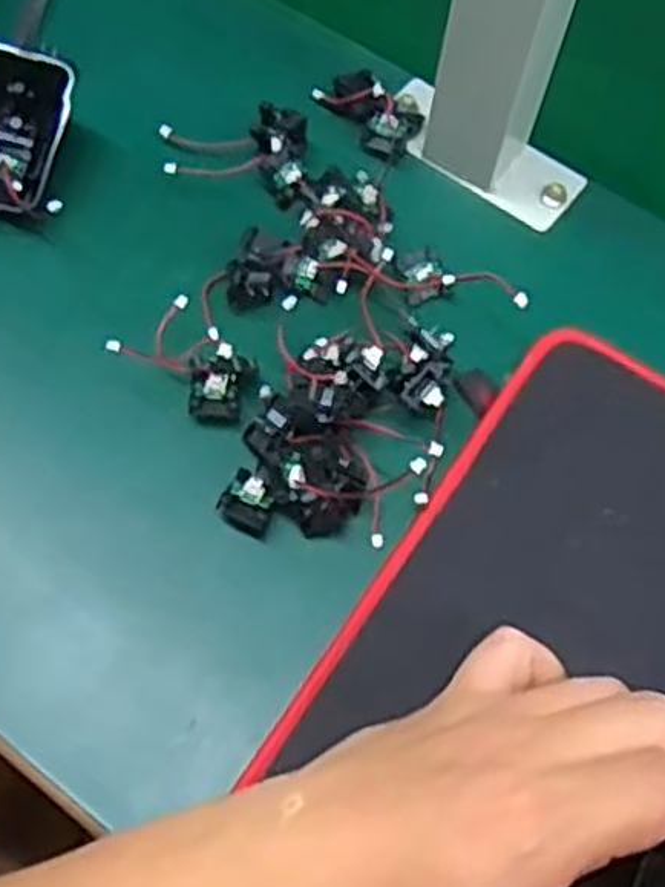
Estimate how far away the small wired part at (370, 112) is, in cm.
49.4
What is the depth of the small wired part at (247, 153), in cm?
48.1
